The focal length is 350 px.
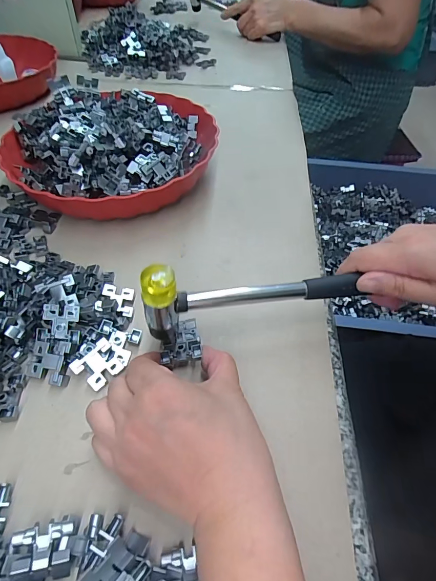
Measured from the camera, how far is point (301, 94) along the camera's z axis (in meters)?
0.866

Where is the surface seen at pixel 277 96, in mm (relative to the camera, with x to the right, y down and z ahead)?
(104, -336, 598)

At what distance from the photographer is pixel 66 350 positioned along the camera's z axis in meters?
0.257

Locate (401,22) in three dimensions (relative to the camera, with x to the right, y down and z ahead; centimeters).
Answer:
(35.5, -51.9, 67.2)

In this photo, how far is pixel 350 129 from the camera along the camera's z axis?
2.766 feet

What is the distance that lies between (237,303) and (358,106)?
0.769 m

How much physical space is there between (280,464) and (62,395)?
16.1 centimetres

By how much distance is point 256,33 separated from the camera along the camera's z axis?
77.2cm

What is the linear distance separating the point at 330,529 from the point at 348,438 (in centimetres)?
5.7

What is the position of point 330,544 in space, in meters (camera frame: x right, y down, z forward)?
(0.064, 0.146, 0.203)

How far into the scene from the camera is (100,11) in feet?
2.801

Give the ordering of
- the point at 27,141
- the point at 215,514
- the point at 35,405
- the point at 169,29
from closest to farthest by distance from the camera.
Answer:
the point at 215,514, the point at 35,405, the point at 27,141, the point at 169,29

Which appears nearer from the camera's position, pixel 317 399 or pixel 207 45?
pixel 317 399

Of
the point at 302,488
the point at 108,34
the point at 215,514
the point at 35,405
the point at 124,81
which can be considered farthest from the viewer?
the point at 108,34

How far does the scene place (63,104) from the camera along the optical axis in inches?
17.90

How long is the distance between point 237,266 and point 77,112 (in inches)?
12.45

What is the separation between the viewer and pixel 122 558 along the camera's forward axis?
18.8cm

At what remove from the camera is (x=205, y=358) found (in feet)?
0.808

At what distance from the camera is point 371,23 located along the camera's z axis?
2.176ft

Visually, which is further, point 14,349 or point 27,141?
point 27,141

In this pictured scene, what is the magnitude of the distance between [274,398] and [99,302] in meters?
0.161

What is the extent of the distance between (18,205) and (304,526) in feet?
1.336
